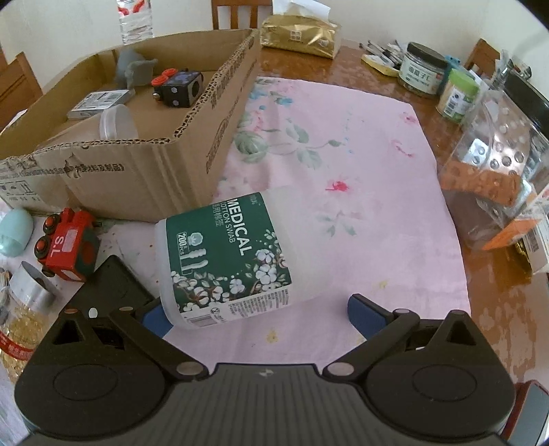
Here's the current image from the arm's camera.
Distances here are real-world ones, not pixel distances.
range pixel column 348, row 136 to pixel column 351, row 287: 0.156 m
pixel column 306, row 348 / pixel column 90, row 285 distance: 0.146 m
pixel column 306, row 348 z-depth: 0.137 m
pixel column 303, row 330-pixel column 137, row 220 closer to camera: Pixel column 303, row 330
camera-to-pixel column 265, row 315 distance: 0.147 m
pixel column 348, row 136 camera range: 0.233 m
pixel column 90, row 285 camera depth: 0.142 m
